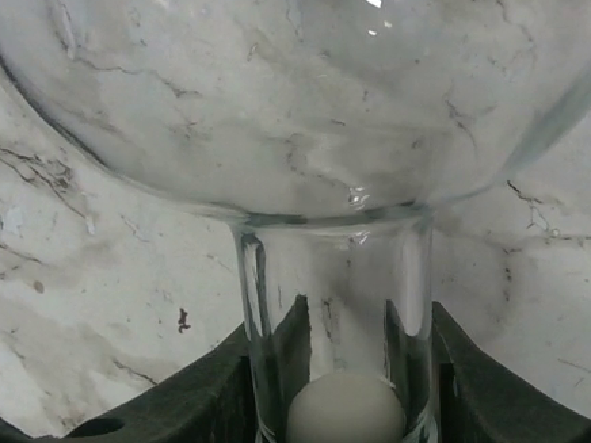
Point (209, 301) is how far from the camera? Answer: 7.3 in.
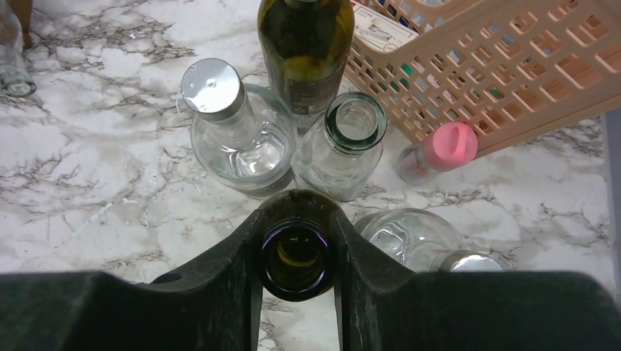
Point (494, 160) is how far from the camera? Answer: 16.3 in.
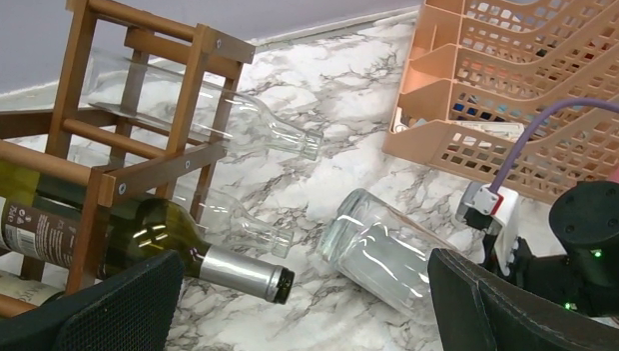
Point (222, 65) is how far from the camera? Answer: 17.8 in.
